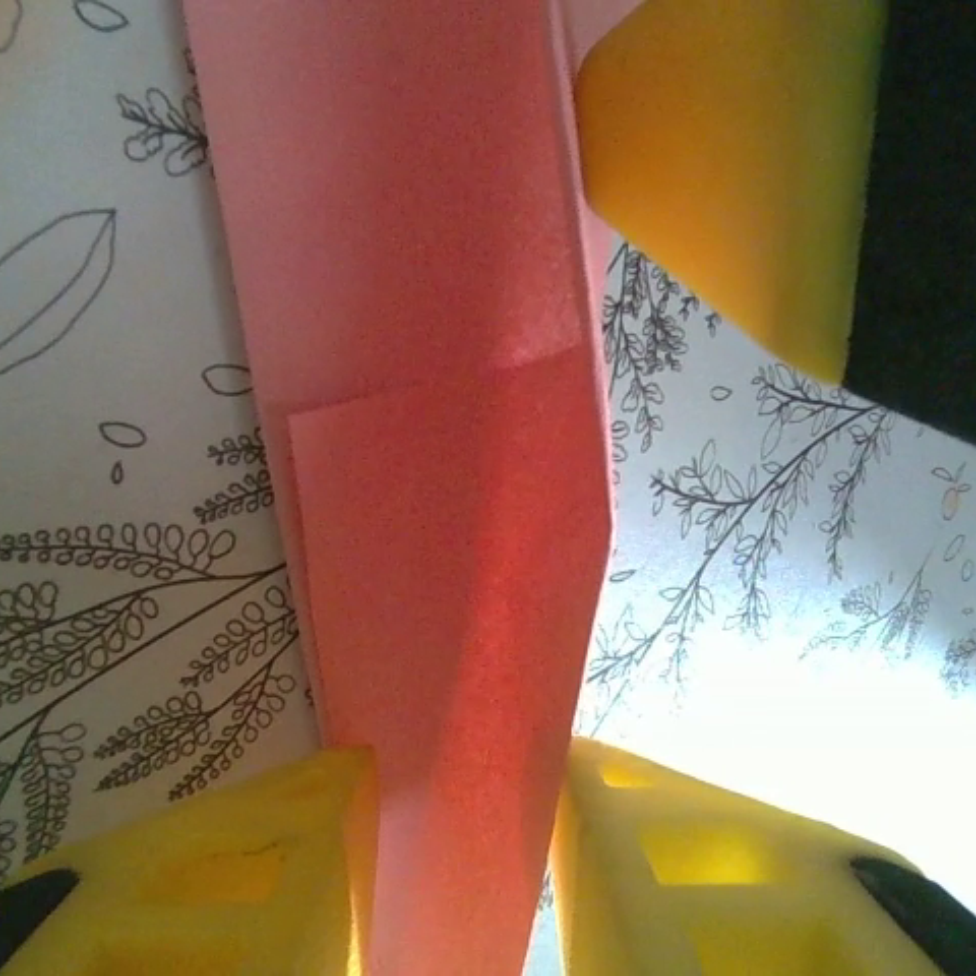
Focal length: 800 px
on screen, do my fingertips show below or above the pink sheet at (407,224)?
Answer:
below
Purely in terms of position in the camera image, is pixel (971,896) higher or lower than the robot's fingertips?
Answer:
lower
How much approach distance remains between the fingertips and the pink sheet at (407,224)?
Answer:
roughly 1.9 cm
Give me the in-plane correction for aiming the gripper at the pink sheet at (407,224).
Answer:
left by 0.6 cm, up by 6.0 cm
